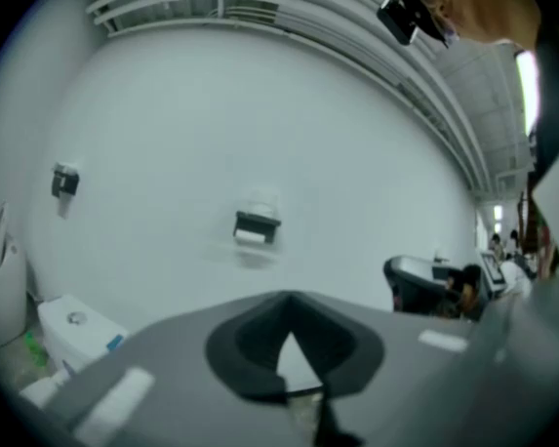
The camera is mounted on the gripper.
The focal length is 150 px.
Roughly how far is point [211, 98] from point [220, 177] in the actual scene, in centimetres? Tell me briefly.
Point [220, 177] lies at a distance from point [211, 98] of about 45.5 cm.
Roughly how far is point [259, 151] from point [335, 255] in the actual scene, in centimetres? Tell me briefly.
Point [335, 255] lies at a distance from point [259, 151] of about 62.4 cm.
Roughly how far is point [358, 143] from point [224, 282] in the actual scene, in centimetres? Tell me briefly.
Point [224, 282] lies at a distance from point [358, 143] of about 105.9 cm.
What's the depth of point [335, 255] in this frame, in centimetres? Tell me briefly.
Point [335, 255] sits 70.8 cm from the camera.
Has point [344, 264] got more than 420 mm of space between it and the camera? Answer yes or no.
Yes
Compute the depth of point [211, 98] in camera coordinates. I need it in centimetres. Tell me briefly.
The estimated depth of point [211, 98] from the camera is 58.2 cm.
